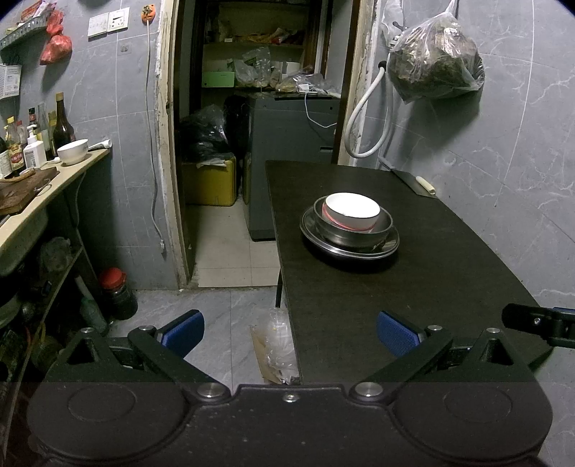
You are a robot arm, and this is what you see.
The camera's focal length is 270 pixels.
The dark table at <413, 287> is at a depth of 36.7 cm.
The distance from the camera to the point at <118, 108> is 74.3 cm.
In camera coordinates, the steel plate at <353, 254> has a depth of 36.3 cm.
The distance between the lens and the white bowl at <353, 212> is 38.2 cm.
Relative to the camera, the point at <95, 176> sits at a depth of 86.1 cm.
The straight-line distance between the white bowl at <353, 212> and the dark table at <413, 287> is 14.5 cm.
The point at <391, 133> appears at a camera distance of 91.5 cm.
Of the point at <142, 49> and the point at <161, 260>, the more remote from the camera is the point at <161, 260>.
